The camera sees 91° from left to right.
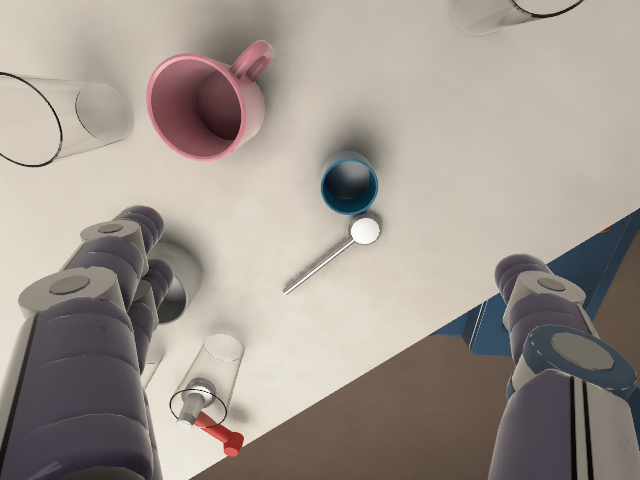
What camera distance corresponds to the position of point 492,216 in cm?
38.8

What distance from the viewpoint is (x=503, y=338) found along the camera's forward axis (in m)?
1.035

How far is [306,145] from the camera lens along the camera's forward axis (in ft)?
1.179

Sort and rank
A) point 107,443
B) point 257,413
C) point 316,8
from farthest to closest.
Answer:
point 257,413, point 316,8, point 107,443

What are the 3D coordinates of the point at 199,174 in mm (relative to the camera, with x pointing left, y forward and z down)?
(145, 378, -79)

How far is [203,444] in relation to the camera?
1.975ft

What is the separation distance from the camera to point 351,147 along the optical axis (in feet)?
1.177

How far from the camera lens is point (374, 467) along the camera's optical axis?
5.947 ft

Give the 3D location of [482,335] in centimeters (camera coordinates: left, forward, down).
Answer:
(-53.3, 103.2, 31.3)

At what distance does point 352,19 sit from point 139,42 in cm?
21.7

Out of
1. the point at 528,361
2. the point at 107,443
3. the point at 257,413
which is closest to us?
the point at 107,443

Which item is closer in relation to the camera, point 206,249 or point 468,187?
point 468,187

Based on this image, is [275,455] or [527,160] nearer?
[527,160]

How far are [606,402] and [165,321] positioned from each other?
0.446 metres

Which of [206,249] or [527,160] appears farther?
[206,249]

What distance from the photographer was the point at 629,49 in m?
0.310

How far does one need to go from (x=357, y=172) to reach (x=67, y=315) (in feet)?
1.100

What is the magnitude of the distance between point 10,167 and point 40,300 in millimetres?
461

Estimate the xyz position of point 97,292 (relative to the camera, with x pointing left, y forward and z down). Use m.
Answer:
(0.048, 0.068, 0.011)

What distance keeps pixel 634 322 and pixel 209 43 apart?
183.3 cm

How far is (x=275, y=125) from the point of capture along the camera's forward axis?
0.351 m

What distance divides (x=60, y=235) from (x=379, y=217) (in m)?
0.422

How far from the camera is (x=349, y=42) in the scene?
0.315 metres
